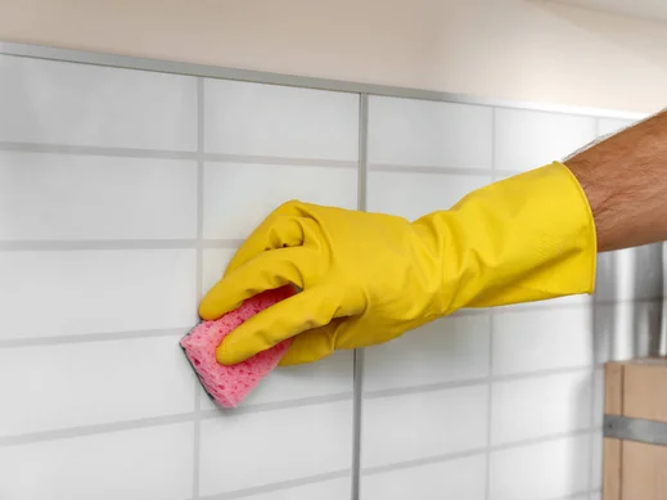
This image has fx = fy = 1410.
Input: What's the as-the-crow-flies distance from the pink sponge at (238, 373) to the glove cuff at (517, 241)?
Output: Approx. 215 millimeters.
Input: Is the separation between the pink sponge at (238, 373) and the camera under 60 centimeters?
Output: No.
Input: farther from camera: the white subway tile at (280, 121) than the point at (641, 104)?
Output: No.
